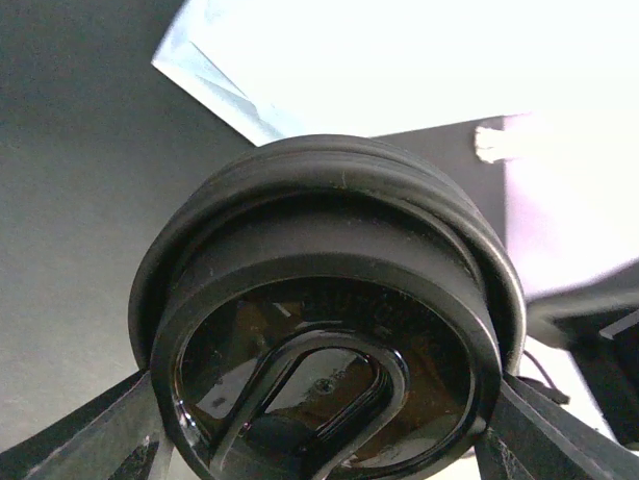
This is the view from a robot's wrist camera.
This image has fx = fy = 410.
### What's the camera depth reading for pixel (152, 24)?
roughly 28 cm

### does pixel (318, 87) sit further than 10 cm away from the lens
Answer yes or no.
yes

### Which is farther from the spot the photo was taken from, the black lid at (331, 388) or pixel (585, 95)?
pixel (585, 95)

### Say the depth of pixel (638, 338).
roughly 20 cm

